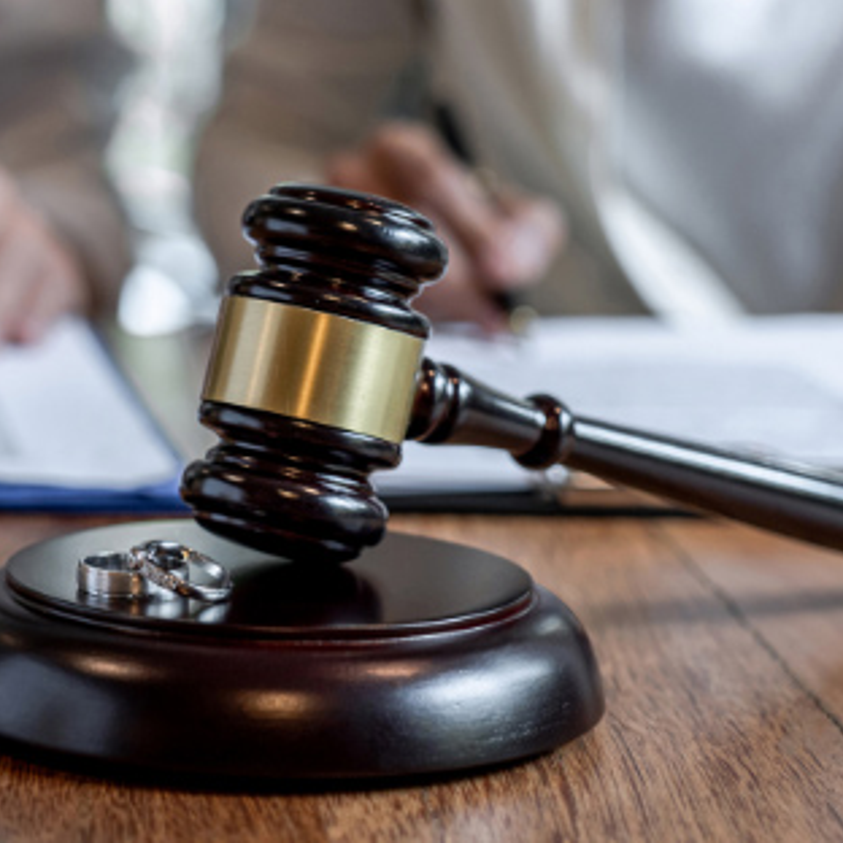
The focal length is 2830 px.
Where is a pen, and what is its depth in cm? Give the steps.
Pixel: (493, 195)
Endpoints: (447, 104), (522, 330)
Size in pixels = sqrt((522 - 447)^2 + (330 - 104)^2) = 238 px
Actual size: about 8.5 cm
Distance = focal length * actual size / size in pixels = 2830 * 8.5 / 238 = 101.1 cm
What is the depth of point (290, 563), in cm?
60.8
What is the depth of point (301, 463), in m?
0.592
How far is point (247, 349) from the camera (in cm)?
59.1
